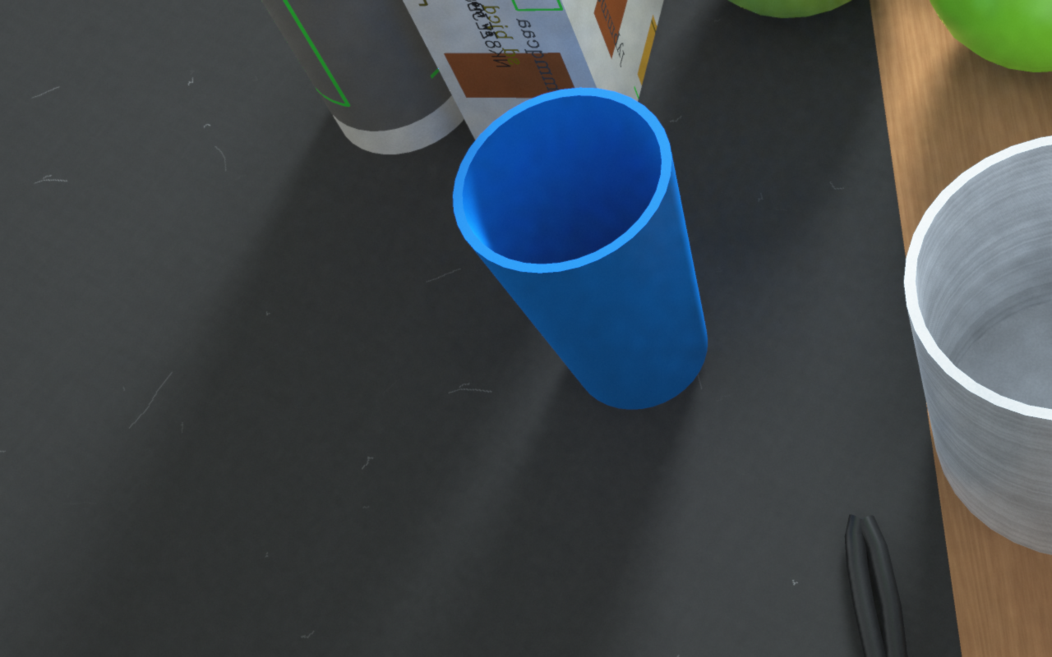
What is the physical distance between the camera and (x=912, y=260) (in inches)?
18.31

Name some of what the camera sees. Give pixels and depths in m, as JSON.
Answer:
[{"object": "cup", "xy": [574, 207], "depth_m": 0.551}]

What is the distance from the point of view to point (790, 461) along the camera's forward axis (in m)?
0.541

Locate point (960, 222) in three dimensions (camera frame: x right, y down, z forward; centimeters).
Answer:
(12.5, -3.0, 48.5)

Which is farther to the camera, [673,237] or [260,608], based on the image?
[260,608]

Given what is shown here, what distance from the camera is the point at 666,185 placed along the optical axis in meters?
0.485

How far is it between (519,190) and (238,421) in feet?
0.498

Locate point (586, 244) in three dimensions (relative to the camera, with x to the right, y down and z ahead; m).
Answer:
(0.020, -0.028, 0.565)

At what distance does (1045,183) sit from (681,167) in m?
0.160

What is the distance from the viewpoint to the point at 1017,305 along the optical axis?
1.760 ft

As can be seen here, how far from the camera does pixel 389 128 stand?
64.6cm

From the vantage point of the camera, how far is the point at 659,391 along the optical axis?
558 millimetres

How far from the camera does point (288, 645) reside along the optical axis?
0.560m

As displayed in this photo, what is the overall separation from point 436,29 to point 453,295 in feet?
0.316

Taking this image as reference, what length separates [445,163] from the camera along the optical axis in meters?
0.650

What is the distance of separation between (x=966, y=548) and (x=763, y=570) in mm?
62

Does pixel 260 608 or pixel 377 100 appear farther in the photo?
pixel 377 100
